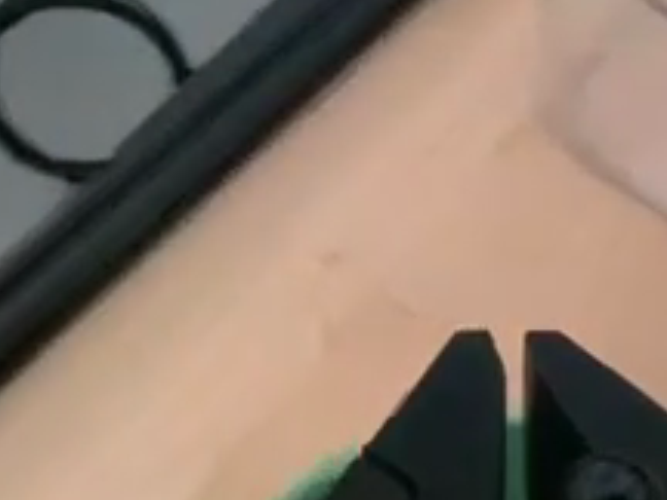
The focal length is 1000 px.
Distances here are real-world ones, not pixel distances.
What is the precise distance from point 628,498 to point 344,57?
275mm

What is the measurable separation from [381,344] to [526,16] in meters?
0.132

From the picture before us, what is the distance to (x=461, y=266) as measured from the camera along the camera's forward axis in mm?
288

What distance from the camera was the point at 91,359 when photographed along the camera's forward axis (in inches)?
11.41

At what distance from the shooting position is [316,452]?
0.264 m

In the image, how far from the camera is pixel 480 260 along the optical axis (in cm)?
28.7

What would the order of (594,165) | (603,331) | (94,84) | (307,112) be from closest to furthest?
(603,331)
(594,165)
(307,112)
(94,84)

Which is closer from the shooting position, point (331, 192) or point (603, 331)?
point (603, 331)

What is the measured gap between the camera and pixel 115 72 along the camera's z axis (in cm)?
153.6

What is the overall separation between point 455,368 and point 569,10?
26.8 cm

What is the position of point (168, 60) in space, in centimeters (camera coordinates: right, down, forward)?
(-23.3, -27.3, 144.2)

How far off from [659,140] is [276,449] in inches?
5.81

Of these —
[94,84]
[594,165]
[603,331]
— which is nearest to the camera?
[603,331]

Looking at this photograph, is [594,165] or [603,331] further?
[594,165]

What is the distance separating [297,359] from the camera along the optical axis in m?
0.279

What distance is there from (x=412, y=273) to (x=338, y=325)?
2.6cm

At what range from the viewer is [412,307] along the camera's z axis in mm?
283

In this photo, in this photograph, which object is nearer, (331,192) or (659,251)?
(659,251)

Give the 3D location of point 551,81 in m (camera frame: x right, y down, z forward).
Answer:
(0.071, -0.055, 0.320)

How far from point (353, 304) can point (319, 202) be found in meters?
0.038

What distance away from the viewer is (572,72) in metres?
0.321

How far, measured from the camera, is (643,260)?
279 millimetres

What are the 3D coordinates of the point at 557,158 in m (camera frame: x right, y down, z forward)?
(0.069, -0.028, 0.303)
